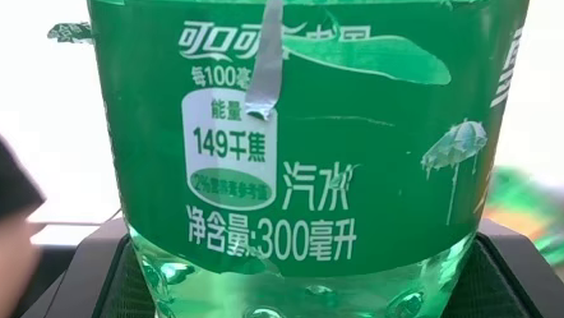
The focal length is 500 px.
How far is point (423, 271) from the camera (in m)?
0.067
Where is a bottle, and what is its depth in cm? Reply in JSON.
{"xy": [304, 185], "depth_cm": 5.8}
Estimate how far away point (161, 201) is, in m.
0.064
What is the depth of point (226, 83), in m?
0.056
